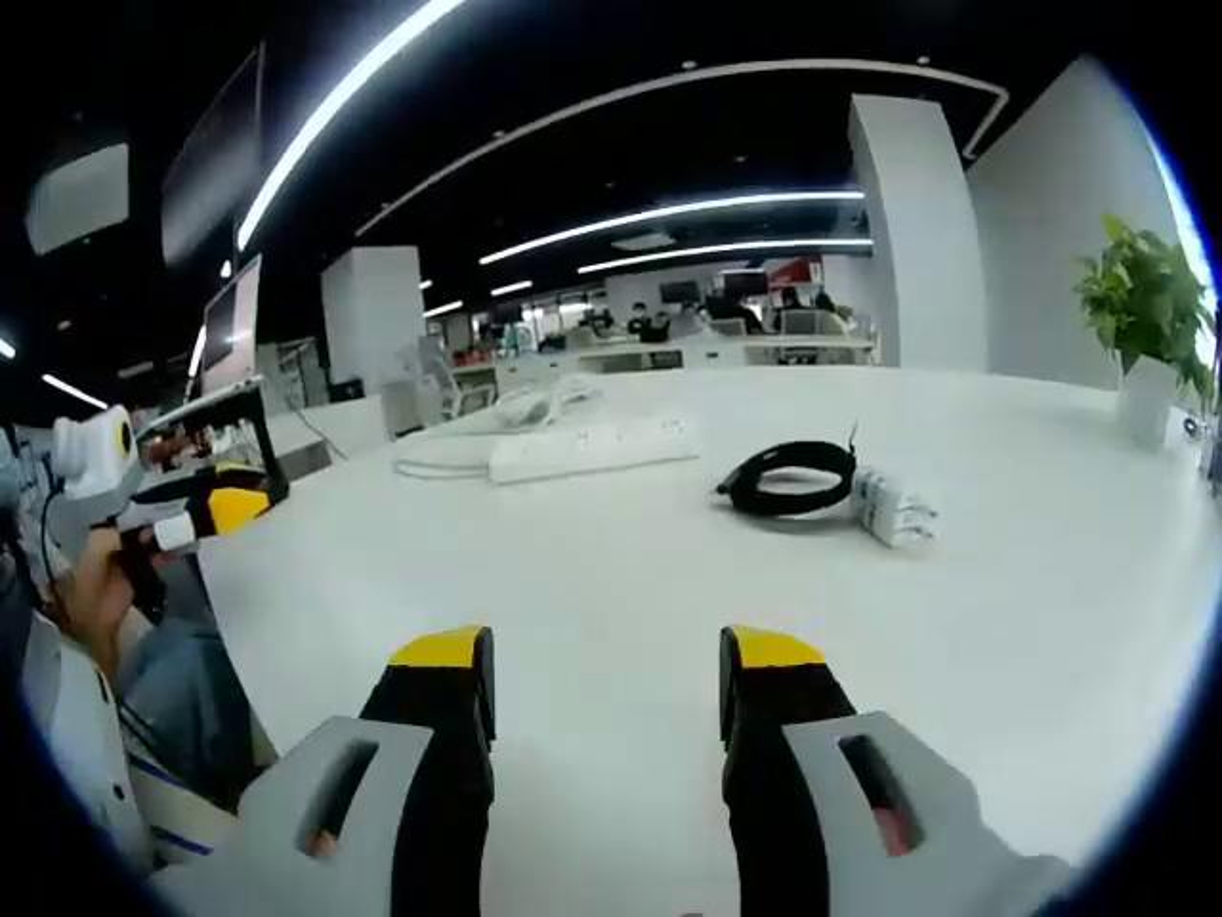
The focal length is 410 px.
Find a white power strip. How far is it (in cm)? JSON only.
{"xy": [596, 447], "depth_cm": 38.6}
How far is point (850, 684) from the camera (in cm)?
11.7
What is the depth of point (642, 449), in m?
0.385
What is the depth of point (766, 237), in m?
4.542
